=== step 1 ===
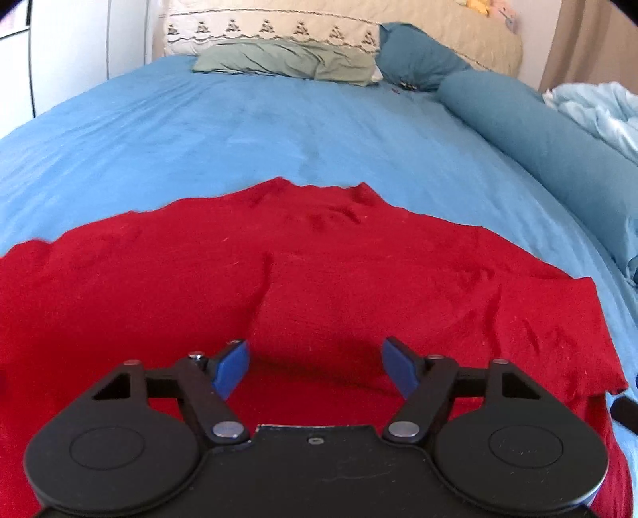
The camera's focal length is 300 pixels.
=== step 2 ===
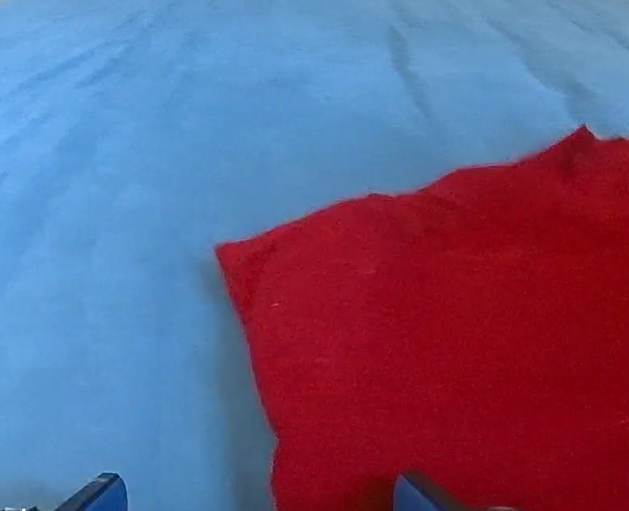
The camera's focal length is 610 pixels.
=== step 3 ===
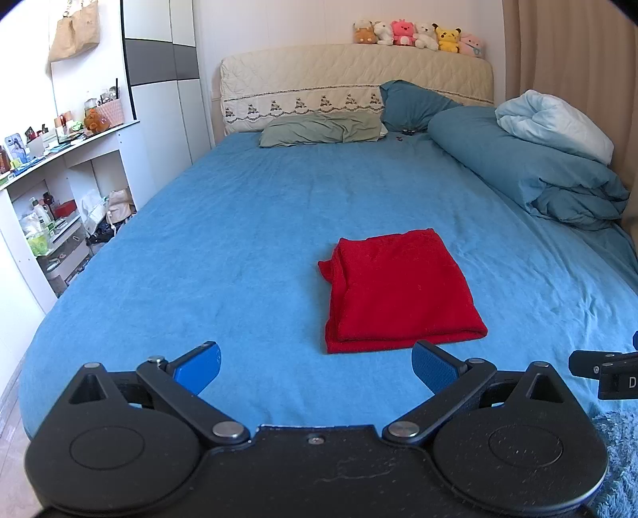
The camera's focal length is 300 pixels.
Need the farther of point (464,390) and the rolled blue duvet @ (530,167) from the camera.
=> The rolled blue duvet @ (530,167)
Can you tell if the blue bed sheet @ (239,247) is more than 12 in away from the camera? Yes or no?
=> Yes
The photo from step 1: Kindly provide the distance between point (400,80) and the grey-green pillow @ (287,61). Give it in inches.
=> 18.5 in
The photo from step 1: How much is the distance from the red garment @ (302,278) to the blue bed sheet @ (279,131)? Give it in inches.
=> 11.7 in
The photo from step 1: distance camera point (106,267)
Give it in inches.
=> 6.6 in
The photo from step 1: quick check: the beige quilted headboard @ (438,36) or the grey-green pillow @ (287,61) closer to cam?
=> The grey-green pillow
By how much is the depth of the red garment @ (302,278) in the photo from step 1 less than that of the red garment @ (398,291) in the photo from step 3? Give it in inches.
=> 10.6 in
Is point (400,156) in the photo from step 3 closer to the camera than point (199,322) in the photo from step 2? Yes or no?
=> No
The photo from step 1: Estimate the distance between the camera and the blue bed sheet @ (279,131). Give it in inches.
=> 15.3 in
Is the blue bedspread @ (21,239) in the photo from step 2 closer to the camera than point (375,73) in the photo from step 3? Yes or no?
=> Yes
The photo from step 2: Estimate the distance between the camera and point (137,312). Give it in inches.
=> 9.1 in
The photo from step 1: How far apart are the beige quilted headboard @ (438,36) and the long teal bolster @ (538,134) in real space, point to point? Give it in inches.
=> 36.4 in
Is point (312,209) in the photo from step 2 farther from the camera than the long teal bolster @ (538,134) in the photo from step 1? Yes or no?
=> No
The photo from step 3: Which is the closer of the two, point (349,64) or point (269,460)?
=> Point (269,460)
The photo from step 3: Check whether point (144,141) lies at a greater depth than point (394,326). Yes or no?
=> Yes
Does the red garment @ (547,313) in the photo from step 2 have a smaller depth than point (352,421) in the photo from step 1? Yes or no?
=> No
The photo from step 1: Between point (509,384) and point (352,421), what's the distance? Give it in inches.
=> 3.0 in
